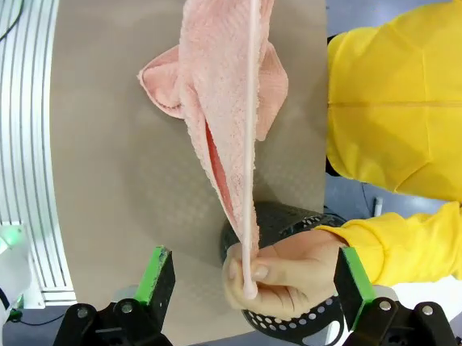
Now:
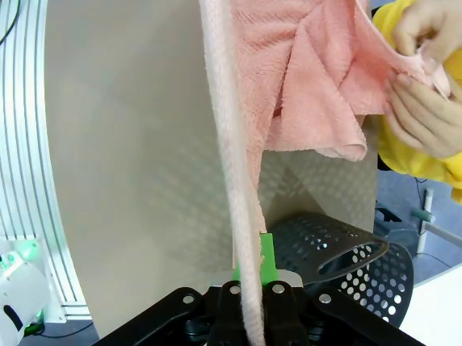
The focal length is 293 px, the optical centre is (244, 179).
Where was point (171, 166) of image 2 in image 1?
[156, 158]
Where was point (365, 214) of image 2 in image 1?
[315, 206]
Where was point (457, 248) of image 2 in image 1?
hidden
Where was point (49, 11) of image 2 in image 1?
[59, 16]
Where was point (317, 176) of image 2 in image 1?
[275, 172]
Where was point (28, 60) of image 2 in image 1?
[27, 57]
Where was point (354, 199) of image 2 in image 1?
[306, 193]
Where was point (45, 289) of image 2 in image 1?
[27, 274]
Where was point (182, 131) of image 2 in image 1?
[167, 129]
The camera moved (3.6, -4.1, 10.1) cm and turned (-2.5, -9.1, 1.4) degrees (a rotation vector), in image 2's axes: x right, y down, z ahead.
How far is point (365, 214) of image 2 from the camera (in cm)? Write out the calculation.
Match in image 1: (315, 206)
Lens distortion: too large to triangulate
Depth ≈ 56.9 cm
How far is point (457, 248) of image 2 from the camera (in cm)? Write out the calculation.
Match in image 1: hidden, so can't triangulate
Depth ≈ 174.4 cm
